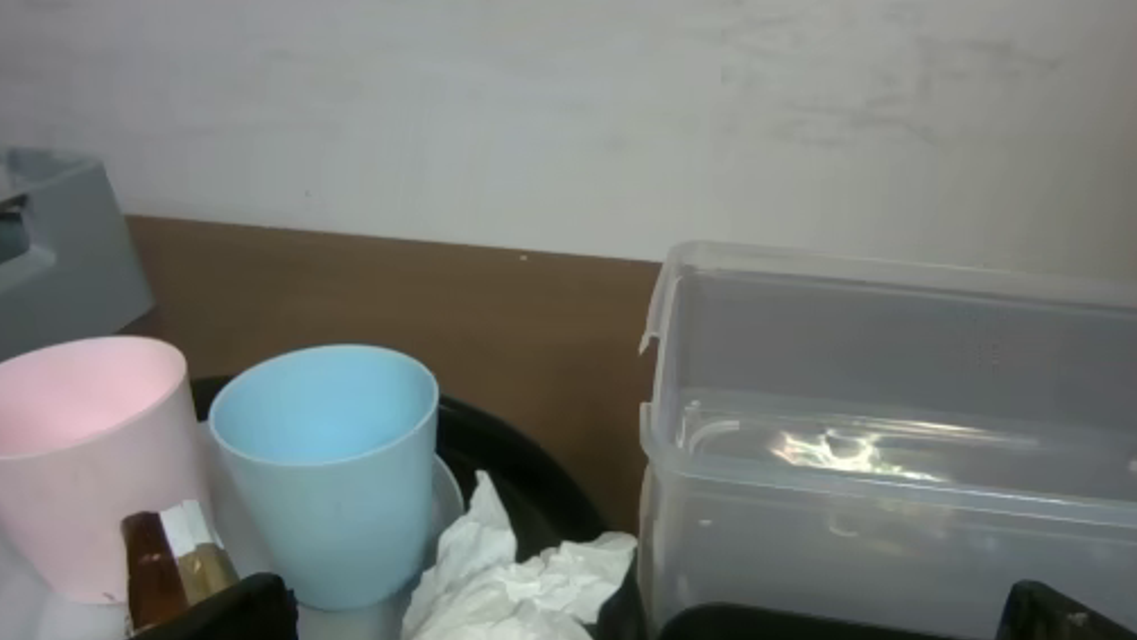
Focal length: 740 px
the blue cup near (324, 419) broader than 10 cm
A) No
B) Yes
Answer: A)
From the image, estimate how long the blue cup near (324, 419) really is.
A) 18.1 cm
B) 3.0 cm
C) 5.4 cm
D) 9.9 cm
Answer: D)
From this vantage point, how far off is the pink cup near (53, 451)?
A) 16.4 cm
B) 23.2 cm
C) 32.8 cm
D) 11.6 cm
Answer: B)
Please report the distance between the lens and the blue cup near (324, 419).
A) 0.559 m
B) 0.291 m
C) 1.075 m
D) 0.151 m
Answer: B)
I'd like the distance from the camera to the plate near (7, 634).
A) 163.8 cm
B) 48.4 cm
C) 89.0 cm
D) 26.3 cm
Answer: D)
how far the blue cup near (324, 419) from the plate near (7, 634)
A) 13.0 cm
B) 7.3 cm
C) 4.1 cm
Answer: A)
